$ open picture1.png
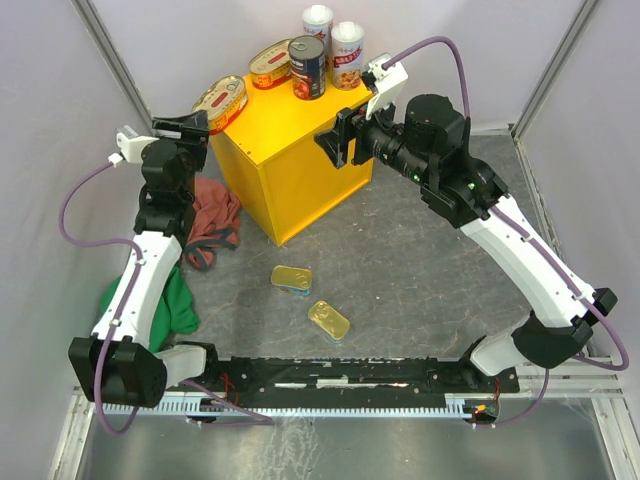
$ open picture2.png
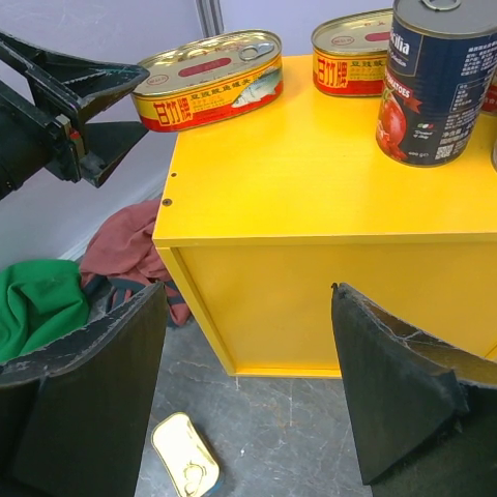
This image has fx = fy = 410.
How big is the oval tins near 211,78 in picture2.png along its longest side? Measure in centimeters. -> 13.6 centimeters
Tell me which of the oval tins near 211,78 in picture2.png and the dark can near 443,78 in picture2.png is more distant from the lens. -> the oval tins
